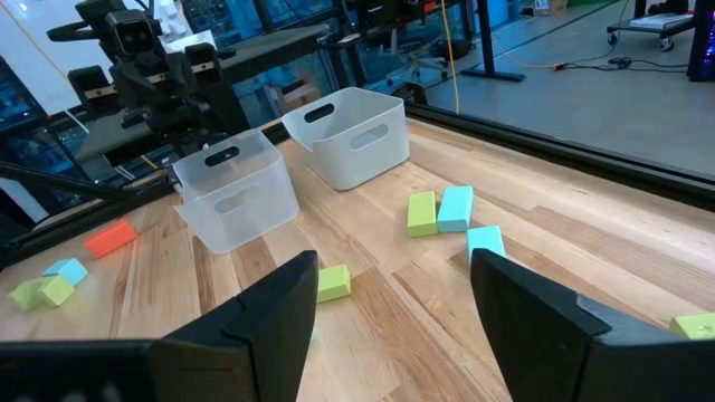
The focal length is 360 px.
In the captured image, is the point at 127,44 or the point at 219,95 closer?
the point at 127,44

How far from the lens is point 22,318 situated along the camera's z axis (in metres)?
0.457

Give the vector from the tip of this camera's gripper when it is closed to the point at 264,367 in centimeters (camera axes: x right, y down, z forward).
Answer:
(-2.8, 1.1, -4.6)

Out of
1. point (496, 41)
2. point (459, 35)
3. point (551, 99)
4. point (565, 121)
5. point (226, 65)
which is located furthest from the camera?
point (496, 41)

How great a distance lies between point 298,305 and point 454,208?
1.014 feet

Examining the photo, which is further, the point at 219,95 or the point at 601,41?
the point at 601,41

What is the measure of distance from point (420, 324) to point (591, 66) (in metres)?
3.334

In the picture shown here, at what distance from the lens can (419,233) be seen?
371 millimetres

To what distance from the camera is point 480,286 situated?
0.321ft

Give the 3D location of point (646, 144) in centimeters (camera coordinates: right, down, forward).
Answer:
(143.5, -29.4, 182.8)

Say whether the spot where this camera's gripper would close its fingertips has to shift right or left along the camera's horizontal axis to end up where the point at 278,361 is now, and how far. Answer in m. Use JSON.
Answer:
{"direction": "left", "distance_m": 0.027}

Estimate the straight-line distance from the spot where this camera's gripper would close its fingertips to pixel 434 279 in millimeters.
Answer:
222

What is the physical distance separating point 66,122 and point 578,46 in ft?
13.996

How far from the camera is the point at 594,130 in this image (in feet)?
6.834

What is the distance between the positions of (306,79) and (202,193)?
2981mm

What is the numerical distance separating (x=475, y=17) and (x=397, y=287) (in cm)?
393.0

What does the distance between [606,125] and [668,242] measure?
2194 millimetres

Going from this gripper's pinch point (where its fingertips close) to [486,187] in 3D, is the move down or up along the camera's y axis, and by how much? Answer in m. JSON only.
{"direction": "up", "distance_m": 0.036}

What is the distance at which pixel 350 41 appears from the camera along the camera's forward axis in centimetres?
227.6

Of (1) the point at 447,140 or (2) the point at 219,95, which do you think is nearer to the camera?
(1) the point at 447,140

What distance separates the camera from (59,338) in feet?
1.313

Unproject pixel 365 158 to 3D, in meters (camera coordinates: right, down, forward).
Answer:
(0.002, -0.059, 0.484)

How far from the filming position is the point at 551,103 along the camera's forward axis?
253.3 cm

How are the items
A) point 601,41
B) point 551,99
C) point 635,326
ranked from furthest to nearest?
point 601,41 > point 551,99 > point 635,326

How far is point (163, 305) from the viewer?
0.400 metres

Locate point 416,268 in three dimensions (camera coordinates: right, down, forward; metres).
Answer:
(0.048, 0.062, 0.337)

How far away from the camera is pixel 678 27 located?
8.454 feet
